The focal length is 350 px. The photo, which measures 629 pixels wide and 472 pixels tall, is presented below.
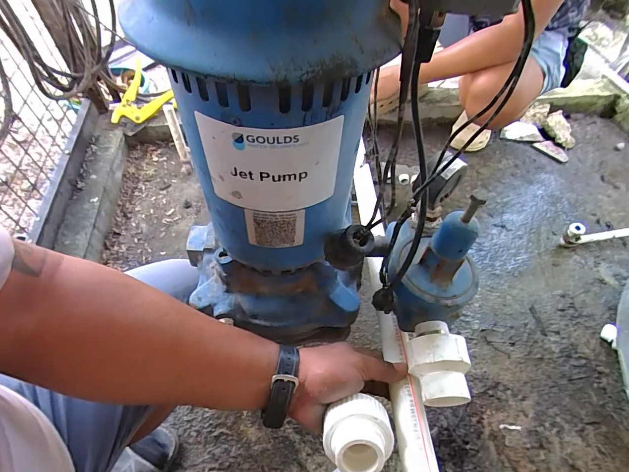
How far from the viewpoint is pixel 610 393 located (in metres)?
0.709

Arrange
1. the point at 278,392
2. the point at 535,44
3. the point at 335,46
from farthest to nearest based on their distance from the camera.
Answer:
the point at 535,44
the point at 278,392
the point at 335,46

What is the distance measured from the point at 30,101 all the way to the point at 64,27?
0.794 ft

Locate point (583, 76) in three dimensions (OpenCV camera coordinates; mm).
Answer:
(927, -552, 1204)

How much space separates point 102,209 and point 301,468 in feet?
2.485

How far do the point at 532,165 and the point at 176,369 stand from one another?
118.0 cm

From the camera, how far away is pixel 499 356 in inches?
29.53

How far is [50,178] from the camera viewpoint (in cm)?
85.8

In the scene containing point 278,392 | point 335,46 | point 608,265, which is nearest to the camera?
point 335,46

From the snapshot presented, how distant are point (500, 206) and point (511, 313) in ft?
1.079

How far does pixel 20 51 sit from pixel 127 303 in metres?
0.791

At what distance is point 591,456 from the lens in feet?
2.105

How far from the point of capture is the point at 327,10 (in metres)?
0.166

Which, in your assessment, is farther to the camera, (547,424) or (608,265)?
(608,265)

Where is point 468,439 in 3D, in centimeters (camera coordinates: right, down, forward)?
(28.9, 38.2, 65.4)

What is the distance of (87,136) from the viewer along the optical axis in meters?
1.013

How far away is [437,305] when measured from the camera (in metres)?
0.340

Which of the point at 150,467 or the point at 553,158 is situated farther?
the point at 553,158

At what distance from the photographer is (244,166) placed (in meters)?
0.233

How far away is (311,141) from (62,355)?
0.800ft

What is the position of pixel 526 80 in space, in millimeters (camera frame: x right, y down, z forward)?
(482, -355, 793)

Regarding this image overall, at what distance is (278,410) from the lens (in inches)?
12.69

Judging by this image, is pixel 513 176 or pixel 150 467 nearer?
pixel 150 467
